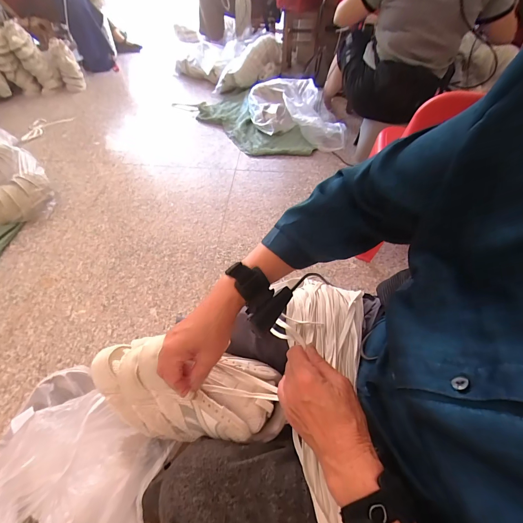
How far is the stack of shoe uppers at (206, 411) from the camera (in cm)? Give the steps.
Opposite edges: (89, 367), (285, 422)
True span: about 29.0 cm
Span in pixels = sqrt((285 - 89)^2 + (422 - 367)^2) = 204 px
Focal length: about 290 px
Depth = focal length * true span / span in pixels = 290 * 29.0 / 204 = 41.2 cm
